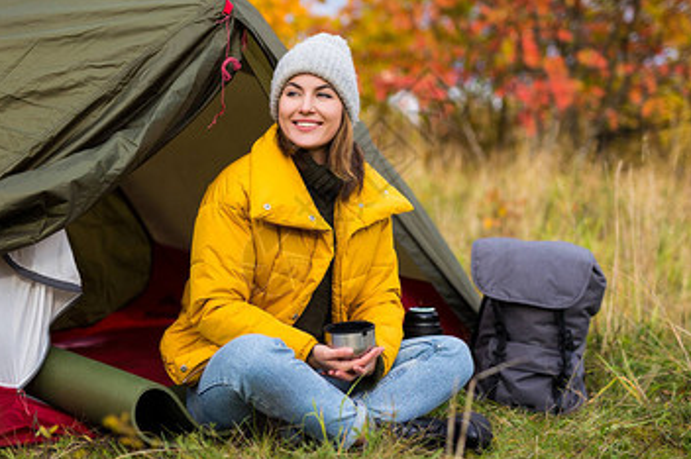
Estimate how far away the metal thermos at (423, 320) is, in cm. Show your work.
Edges: (403, 328), (442, 328)
Actual span across the line of sight ≈ 13.7 cm
Apparent span = 442 - 403 = 39 px
Focal length ≈ 760 px
Distance = focal length * actual span / apparent span = 760 * 13.7 / 39 = 267.0 cm
